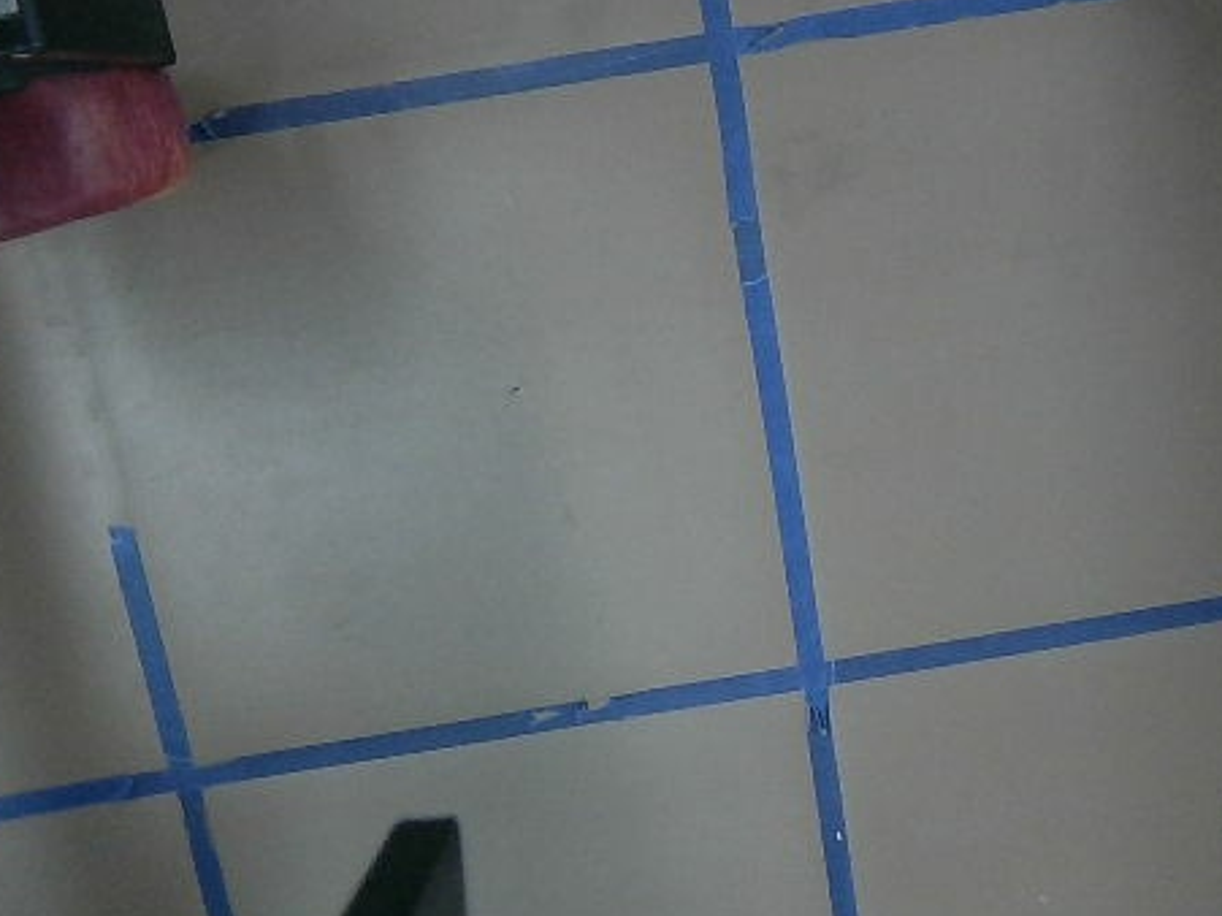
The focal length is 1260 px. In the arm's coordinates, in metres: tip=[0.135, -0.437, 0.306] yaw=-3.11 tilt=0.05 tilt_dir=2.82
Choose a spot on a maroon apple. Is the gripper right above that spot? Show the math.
Maroon apple: pixel (69, 147)
Spot straight below the gripper: (747, 445)
Offset right in the image ≈ -0.194 m
Offset up in the image ≈ 0.106 m
Image right, in the arm's axes = (cos(yaw), sin(yaw)) = (cos(-3.11), sin(-3.11)) = (-1.000, -0.032)
Image up, in the arm's axes = (-sin(yaw), cos(yaw)) = (0.032, -1.000)
Move = offset right × image right + offset up × image up = -0.194 × (-1.000, -0.032) + 0.106 × (0.032, -1.000) = (0.197, -0.100) m
Goal = tip + move = (0.135, -0.437) + (0.197, -0.100) = (0.332, -0.537) m
Length of the move = √(0.197² + (-0.100)²) = 0.221 m
Lined up (within 0.02 m)? 0.221 ≥ 0.02, so no
